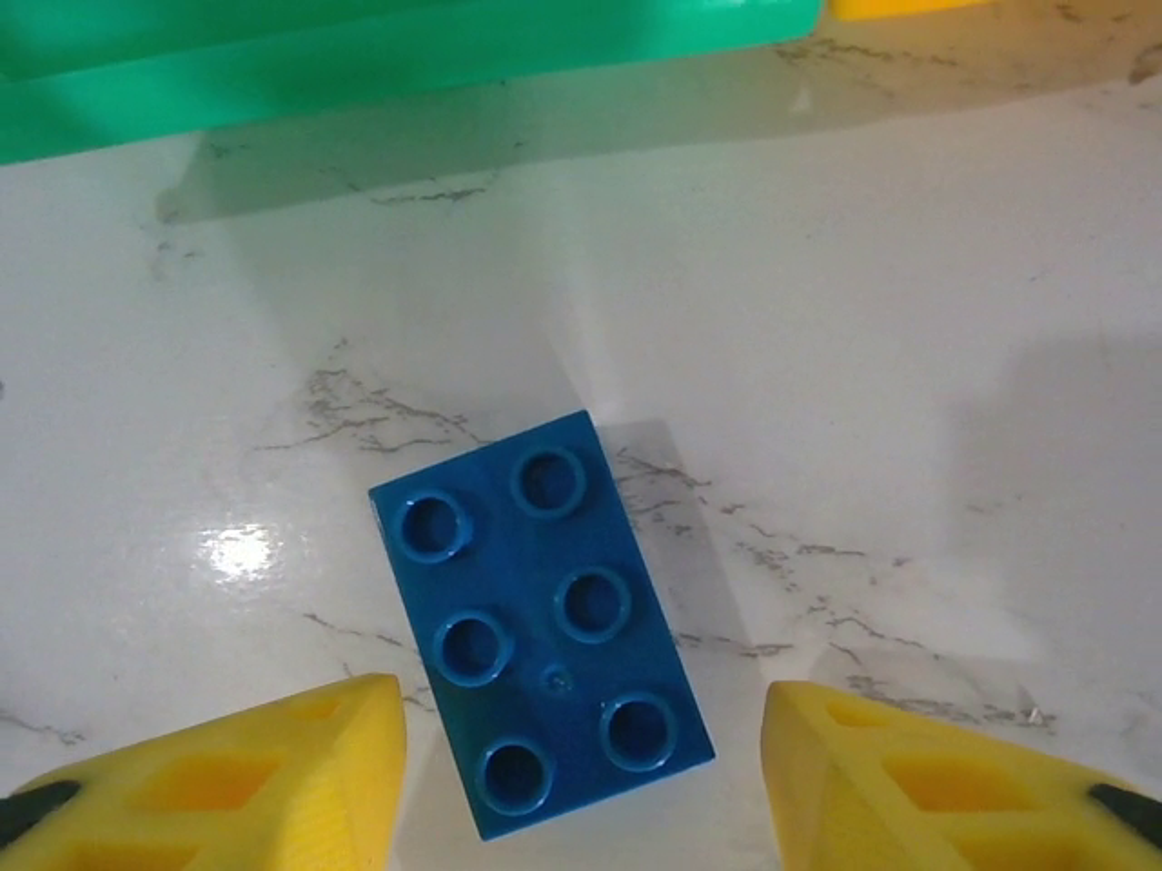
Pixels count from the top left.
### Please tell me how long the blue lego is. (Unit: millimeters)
Estimated 47 mm.

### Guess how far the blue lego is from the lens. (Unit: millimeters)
Close to 87 mm.

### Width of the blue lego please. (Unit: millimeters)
That'd be about 30 mm.

